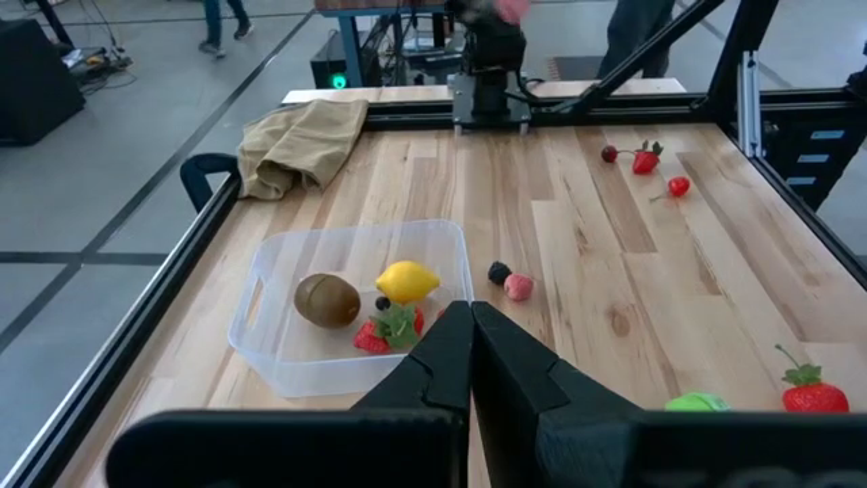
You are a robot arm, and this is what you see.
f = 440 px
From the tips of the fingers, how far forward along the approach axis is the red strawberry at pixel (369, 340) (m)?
0.261 meters.

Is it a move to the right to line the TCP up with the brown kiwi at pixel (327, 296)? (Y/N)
N.

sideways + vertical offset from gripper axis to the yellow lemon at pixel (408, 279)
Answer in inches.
1.5 inches left; 4.7 inches down.

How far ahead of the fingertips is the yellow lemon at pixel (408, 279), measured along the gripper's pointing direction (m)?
0.296 meters.

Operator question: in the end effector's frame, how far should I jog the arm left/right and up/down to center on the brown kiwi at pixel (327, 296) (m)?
0.116 meters left; 0.130 meters down.

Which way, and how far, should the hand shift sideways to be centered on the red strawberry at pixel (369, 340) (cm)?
7.5 centimeters left.

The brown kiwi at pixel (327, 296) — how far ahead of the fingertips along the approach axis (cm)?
28.1 centimeters.

